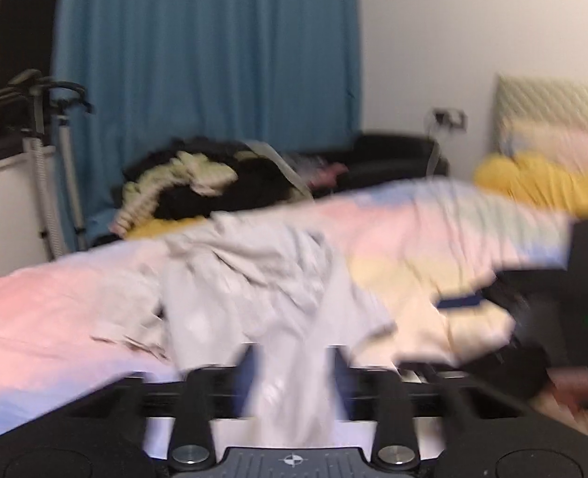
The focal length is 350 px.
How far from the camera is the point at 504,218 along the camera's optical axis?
28.14 inches

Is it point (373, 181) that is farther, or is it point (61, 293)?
point (373, 181)

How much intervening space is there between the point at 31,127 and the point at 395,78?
1744 millimetres

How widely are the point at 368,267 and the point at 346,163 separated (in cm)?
162.7

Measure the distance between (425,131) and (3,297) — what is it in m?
1.802

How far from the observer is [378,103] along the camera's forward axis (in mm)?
1901

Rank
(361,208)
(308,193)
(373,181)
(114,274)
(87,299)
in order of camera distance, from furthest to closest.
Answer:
1. (308,193)
2. (373,181)
3. (361,208)
4. (114,274)
5. (87,299)

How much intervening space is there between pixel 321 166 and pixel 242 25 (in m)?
0.854

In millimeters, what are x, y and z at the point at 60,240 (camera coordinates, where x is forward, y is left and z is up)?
(1131, 899, 14)

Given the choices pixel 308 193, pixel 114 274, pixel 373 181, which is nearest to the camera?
pixel 114 274

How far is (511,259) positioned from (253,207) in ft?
2.996

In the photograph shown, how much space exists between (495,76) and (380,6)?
818mm

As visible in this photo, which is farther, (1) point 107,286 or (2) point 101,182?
(2) point 101,182

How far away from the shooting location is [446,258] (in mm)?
554

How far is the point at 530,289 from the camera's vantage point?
22.8 cm

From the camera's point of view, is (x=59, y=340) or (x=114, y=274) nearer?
(x=59, y=340)

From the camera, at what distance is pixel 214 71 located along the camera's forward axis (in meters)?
1.533

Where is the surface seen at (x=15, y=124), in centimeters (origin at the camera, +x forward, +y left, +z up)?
(92.8, 101.4, 44.7)

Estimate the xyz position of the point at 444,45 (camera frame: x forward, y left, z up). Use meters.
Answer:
(1.403, -0.726, 0.957)

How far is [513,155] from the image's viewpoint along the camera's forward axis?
1.105 metres

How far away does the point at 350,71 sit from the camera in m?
1.935

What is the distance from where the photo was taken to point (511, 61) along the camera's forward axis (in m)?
1.148

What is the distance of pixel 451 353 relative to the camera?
33.0cm
